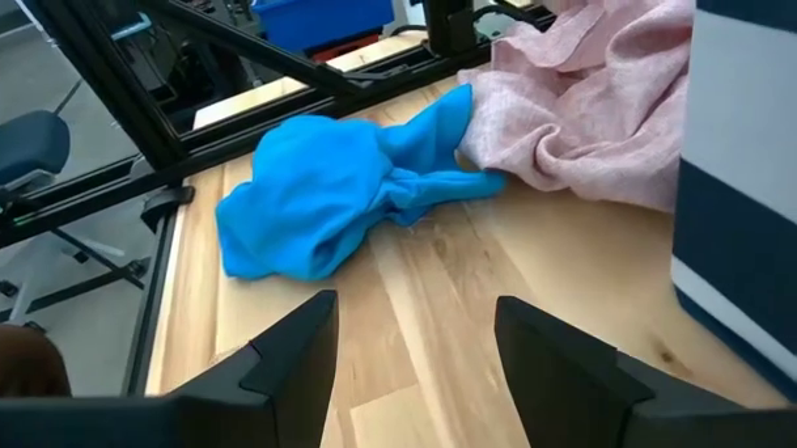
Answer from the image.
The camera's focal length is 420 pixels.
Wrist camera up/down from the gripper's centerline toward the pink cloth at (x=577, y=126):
Up
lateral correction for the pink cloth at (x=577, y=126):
148 millimetres to the right
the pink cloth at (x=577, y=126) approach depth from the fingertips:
254 millimetres
